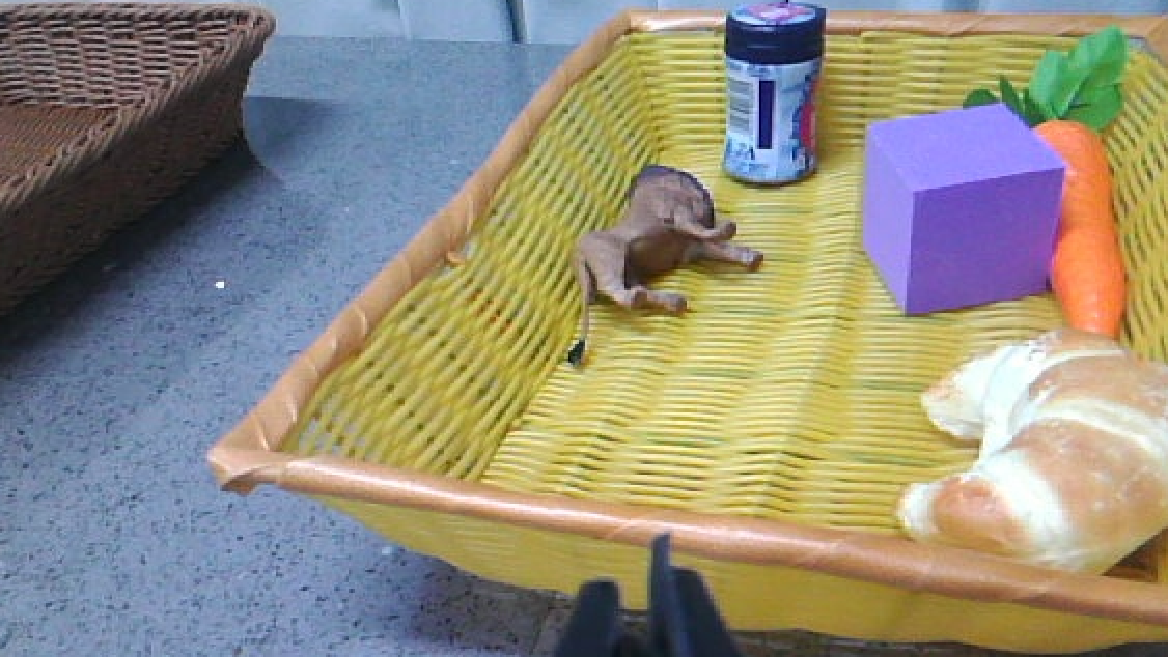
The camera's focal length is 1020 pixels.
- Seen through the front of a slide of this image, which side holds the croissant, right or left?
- Right
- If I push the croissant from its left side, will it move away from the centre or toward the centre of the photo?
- Away from the centre
